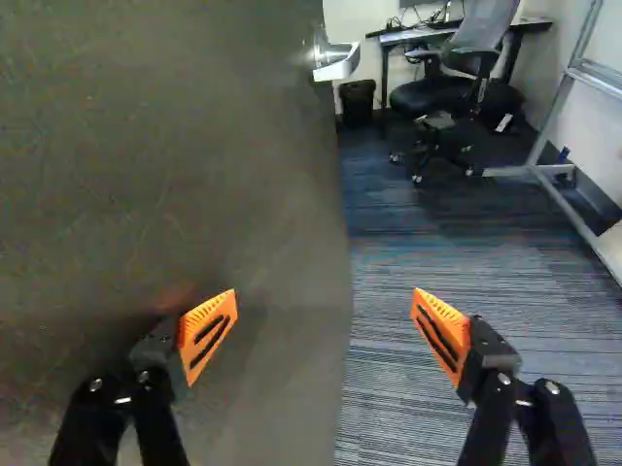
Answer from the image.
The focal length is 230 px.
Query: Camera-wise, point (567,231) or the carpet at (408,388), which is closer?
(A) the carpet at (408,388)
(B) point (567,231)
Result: (A) the carpet at (408,388)
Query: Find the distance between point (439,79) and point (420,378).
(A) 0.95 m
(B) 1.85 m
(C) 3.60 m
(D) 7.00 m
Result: (B) 1.85 m
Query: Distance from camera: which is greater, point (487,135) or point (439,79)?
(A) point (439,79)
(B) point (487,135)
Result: (B) point (487,135)
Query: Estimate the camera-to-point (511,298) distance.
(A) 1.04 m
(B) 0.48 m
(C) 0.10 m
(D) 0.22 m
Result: (A) 1.04 m
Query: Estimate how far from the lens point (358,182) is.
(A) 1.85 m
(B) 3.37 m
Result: (A) 1.85 m
